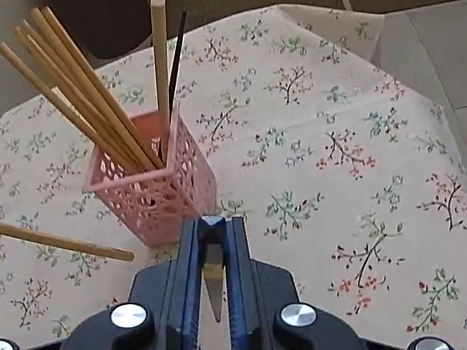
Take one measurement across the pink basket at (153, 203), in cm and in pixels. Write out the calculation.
True size ≈ 9.3 cm
Opposite edges: (110, 208), (204, 157)
Size in pixels = sqrt((204 - 110)^2 + (208 - 157)^2) = 107 px
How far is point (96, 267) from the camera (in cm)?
38.9
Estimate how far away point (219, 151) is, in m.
0.435
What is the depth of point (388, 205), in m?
0.333
